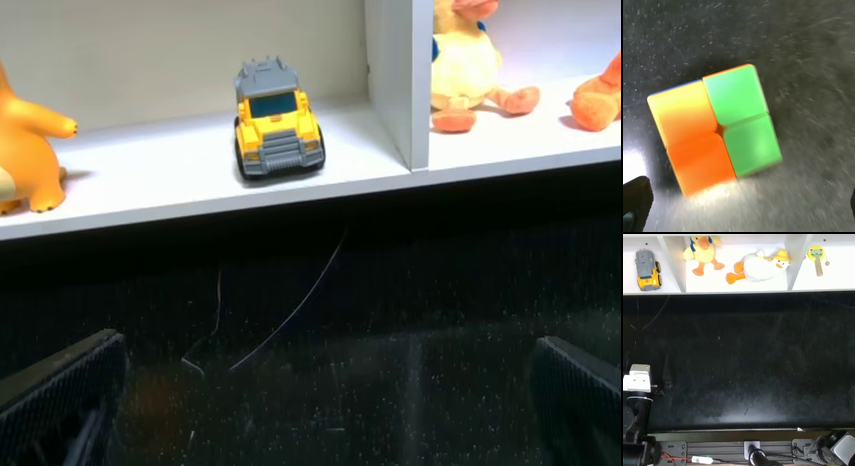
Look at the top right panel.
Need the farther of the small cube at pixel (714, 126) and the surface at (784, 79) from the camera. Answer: surface at (784, 79)
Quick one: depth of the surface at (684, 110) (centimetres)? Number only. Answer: 11.4
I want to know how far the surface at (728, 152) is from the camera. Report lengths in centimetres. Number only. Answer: 12.0
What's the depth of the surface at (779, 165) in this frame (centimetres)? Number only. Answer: 16.0
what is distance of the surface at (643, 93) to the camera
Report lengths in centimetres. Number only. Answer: 13.9
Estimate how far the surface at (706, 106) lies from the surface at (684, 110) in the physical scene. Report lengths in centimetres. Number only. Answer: 1.2
